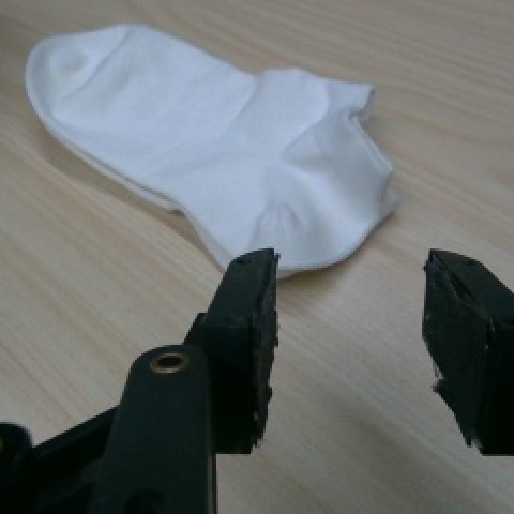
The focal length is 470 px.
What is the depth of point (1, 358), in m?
0.154
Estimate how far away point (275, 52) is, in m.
0.239
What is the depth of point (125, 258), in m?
0.173
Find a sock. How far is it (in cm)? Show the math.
Position in the image: (223, 140)
Endpoints: (35, 107), (397, 202)
Span in pixels = sqrt((397 - 35)^2 + (202 - 107)^2) = 374 px
Actual span: about 16.0 cm
Distance = focal length * actual span / span in pixels = 470 * 16.0 / 374 = 20.1 cm
